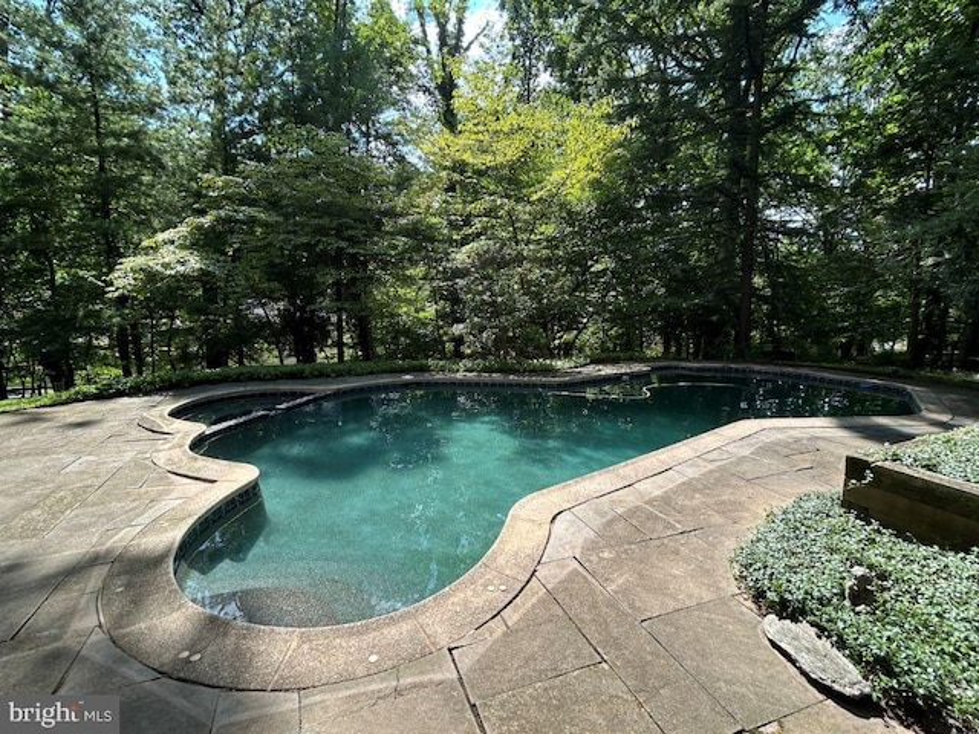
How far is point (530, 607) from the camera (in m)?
2.170
